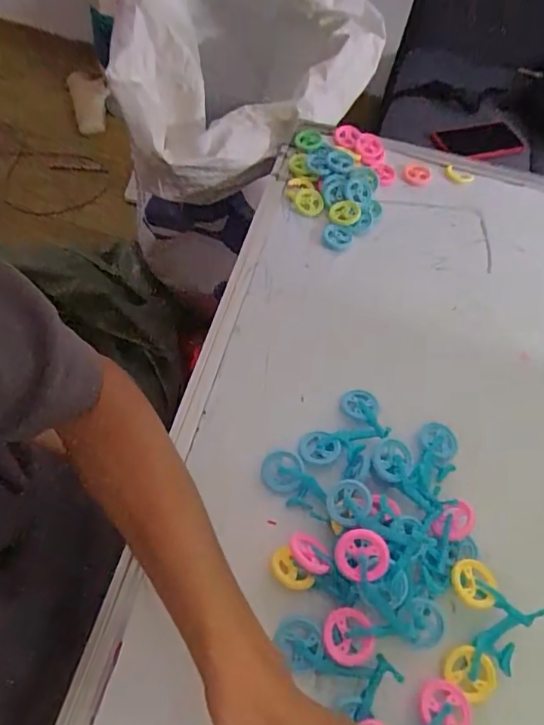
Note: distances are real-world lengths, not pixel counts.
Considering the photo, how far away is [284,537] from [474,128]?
0.86 meters

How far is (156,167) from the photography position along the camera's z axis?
519 millimetres

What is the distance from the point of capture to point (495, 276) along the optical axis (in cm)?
47.8

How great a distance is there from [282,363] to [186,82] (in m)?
0.36

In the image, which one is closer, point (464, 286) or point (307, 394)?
point (307, 394)

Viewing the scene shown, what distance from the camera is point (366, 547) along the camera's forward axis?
0.957ft

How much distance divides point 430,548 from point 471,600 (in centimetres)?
3.7

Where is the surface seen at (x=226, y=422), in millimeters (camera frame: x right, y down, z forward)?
(-35, 46, 386)

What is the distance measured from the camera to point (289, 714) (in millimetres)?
214

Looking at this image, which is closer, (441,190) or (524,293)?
(524,293)

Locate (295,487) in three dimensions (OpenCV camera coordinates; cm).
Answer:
(1.6, 8.7, 35.0)

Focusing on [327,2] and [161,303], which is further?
[161,303]

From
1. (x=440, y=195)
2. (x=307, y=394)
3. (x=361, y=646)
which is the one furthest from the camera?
(x=440, y=195)

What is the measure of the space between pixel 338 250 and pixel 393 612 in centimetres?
31.0

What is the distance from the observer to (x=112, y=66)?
1.781ft

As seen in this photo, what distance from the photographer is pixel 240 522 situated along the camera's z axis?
0.34m

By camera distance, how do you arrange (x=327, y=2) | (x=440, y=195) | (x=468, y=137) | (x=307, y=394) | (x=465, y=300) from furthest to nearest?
(x=468, y=137) > (x=327, y=2) > (x=440, y=195) > (x=465, y=300) > (x=307, y=394)

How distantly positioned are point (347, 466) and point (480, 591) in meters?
0.11

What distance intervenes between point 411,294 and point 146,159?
30.5 cm

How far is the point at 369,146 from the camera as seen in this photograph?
1.779 ft

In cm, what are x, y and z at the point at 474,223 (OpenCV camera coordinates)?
(20.6, -14.1, 51.2)

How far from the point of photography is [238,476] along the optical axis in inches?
14.23

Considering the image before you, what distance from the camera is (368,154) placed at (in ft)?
1.78
